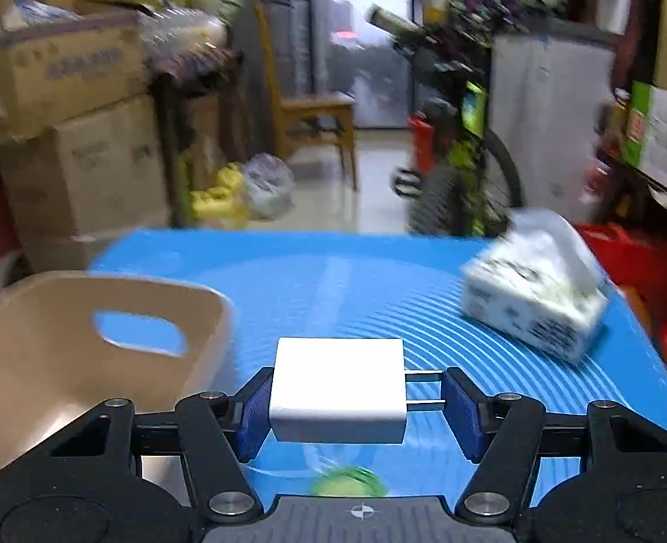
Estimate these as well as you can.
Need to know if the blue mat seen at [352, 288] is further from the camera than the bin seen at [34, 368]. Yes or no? Yes.
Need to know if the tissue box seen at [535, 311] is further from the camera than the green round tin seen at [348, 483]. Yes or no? Yes.
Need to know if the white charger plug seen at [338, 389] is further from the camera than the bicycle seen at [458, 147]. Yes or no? No.
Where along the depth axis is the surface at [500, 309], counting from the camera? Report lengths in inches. 14.9 in.
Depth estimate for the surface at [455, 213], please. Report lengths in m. 0.740 m.
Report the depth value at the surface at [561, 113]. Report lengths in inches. 46.0 in.
